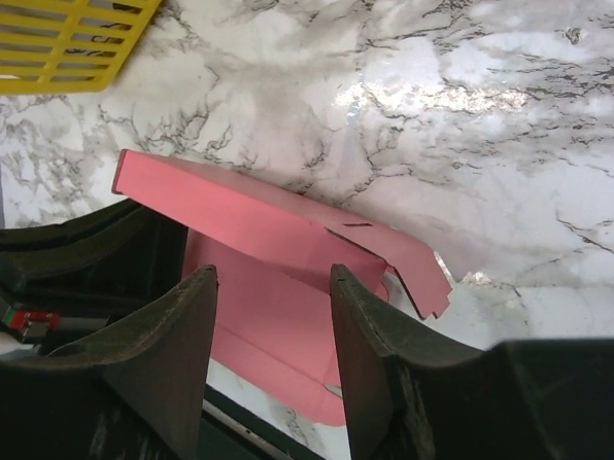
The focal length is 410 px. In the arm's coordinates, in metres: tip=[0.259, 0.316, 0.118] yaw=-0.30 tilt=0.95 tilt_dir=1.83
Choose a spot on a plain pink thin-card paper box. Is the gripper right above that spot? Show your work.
Plain pink thin-card paper box: pixel (273, 242)
Going straight down, the gripper lands at: (293, 267)
Gap right in the image ≈ -0.010 m
Gap up in the image ≈ 0.008 m
Image right, in the arm's axes = (cos(yaw), sin(yaw)) = (cos(-0.30), sin(-0.30)) = (0.955, -0.296)
Image up, in the arm's axes = (-sin(yaw), cos(yaw)) = (0.296, 0.955)
Move = gap right × image right + gap up × image up = -0.010 × (0.955, -0.296) + 0.008 × (0.296, 0.955) = (-0.007, 0.011) m
Goal = tip + move = (0.259, 0.316) + (-0.007, 0.011) = (0.252, 0.327) m
Distance to move = √((-0.007)² + 0.011²) = 0.013 m
Lined up (within 0.02 m)? 0.013 < 0.02, so yes
